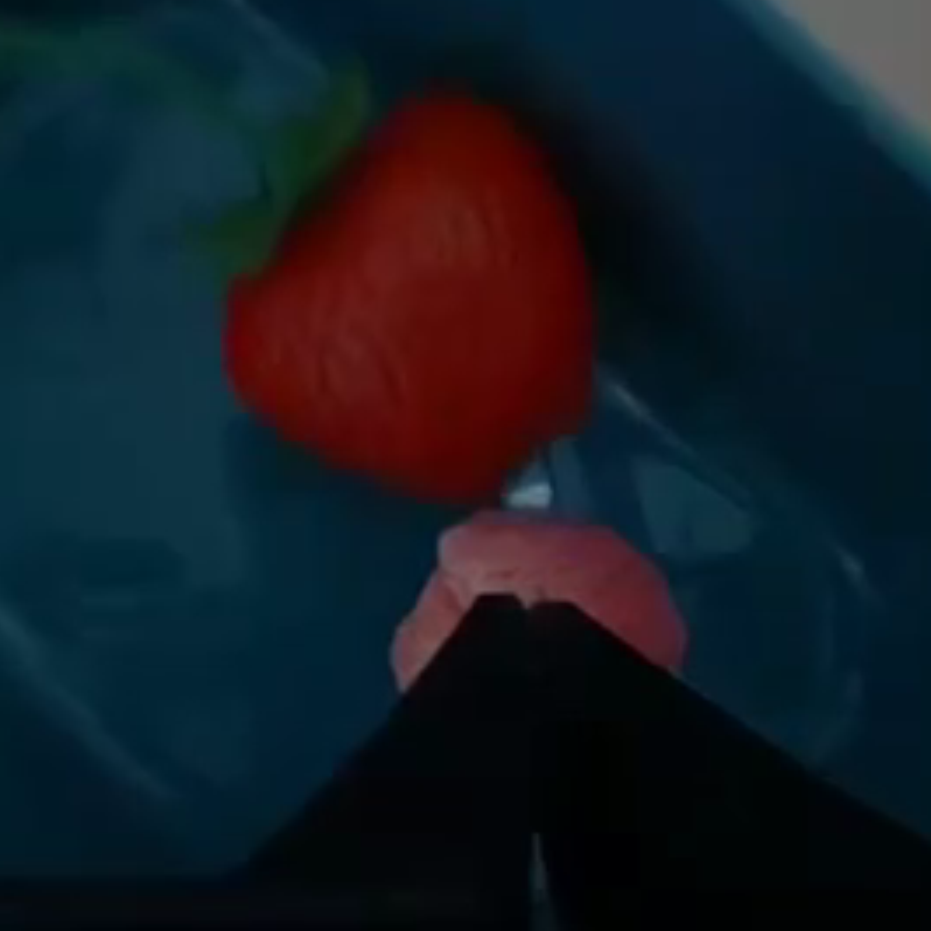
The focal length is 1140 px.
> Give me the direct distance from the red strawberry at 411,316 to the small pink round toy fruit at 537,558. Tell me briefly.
That's roughly 2.9 centimetres.
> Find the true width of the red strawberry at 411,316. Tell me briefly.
3.7 centimetres
